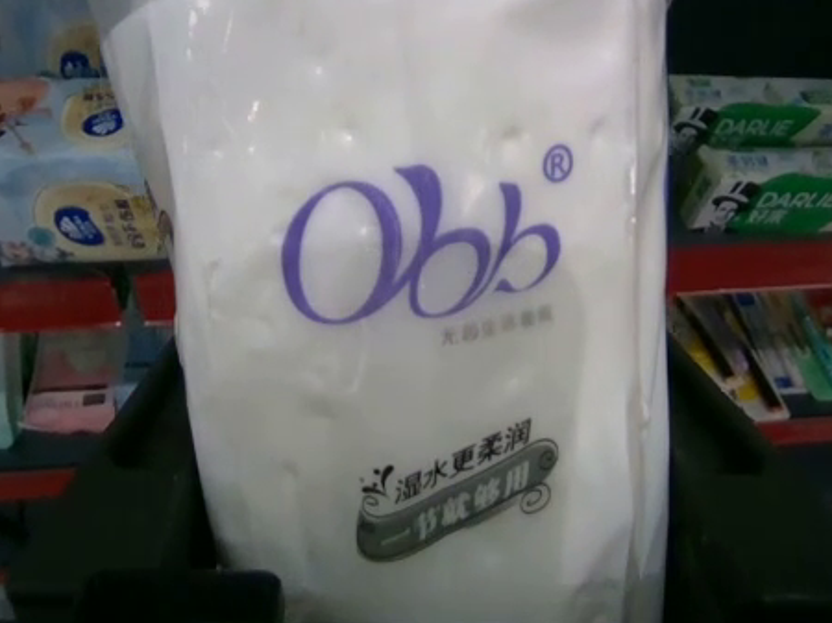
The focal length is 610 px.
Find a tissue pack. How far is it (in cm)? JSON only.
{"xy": [23, 152], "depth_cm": 32.6}
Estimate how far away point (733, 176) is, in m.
0.388
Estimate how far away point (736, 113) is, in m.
0.435
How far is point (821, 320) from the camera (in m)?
0.836
